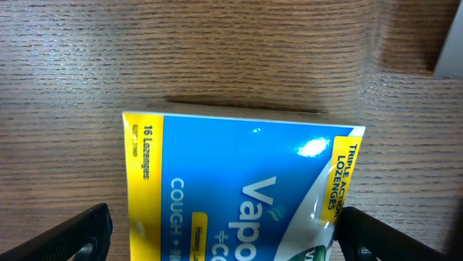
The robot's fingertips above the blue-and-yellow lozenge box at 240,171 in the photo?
no
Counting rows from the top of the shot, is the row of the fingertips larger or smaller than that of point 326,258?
smaller
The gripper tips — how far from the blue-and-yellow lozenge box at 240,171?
~27 millimetres
